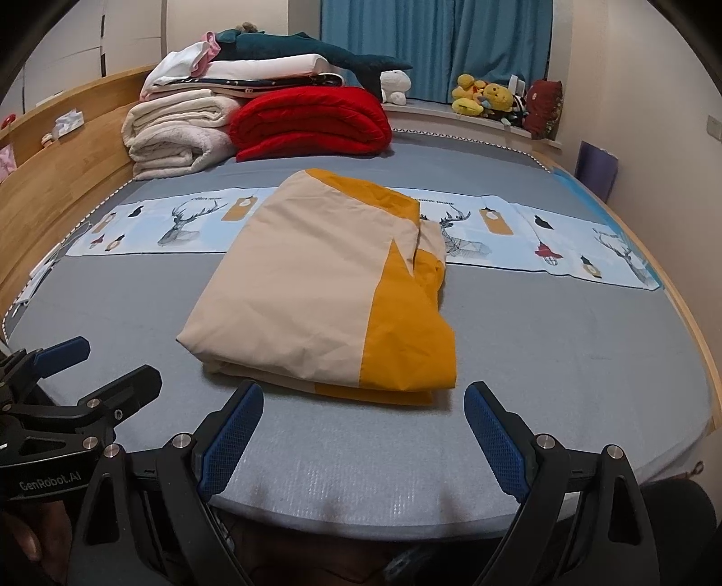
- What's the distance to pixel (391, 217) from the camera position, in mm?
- 409mm.
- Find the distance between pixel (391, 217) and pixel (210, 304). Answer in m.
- 0.282m.
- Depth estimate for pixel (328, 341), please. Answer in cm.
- 25.6cm.
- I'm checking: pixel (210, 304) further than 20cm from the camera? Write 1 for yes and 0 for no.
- 1
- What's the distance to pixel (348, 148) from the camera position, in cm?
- 83.4cm.
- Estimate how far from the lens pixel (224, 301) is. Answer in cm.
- 26.9cm.
